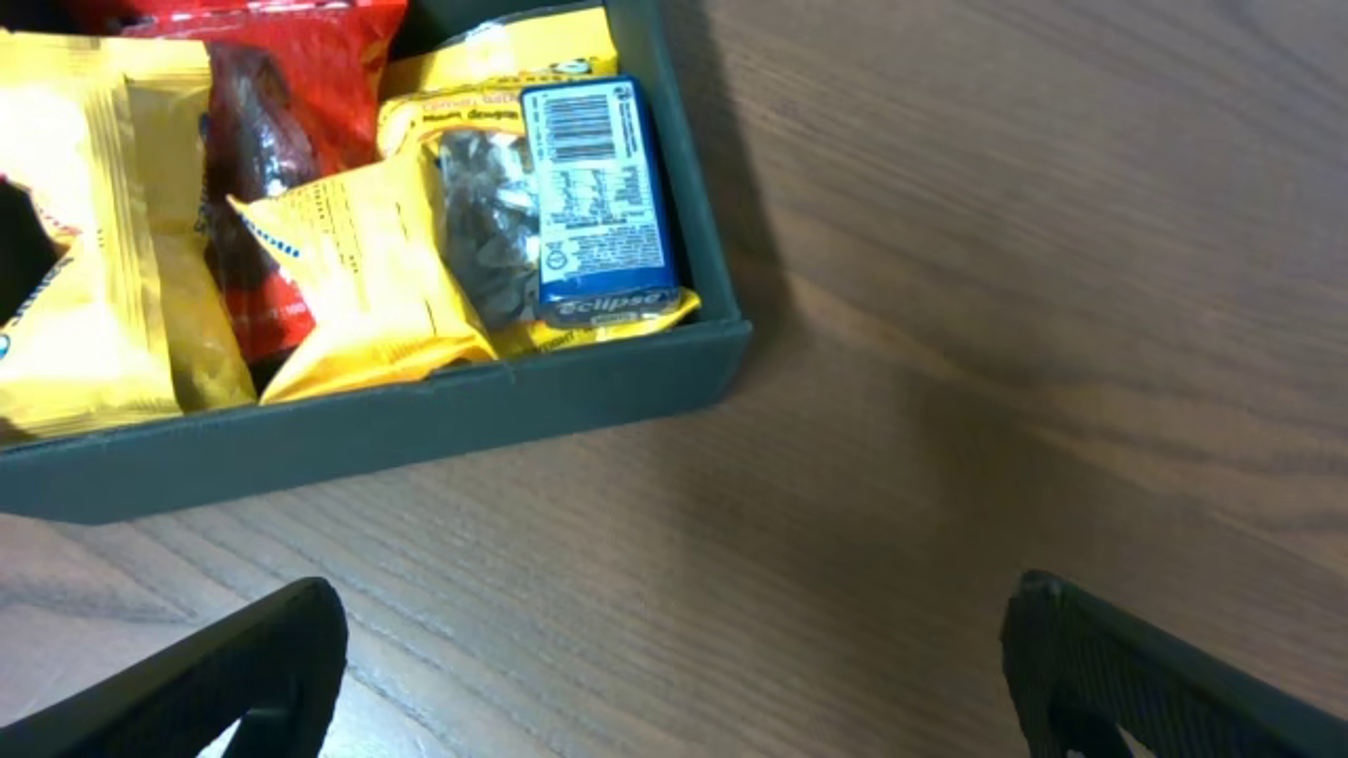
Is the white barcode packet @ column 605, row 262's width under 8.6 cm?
Yes
